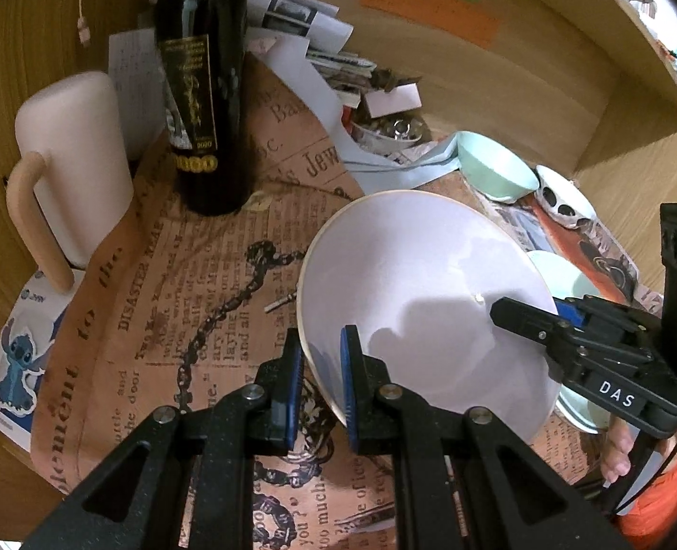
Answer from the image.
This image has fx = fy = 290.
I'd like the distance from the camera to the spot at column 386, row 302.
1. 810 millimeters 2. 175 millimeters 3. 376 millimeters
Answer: 2
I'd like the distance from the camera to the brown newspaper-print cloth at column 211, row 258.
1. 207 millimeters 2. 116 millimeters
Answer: 1
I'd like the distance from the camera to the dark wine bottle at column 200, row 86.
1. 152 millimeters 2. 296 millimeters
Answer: 1
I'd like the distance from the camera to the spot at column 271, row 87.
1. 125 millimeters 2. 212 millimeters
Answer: 2
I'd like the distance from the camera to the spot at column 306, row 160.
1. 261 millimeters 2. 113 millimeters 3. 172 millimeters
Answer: 1
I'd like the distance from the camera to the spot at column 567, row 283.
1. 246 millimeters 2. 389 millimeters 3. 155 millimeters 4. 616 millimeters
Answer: 1
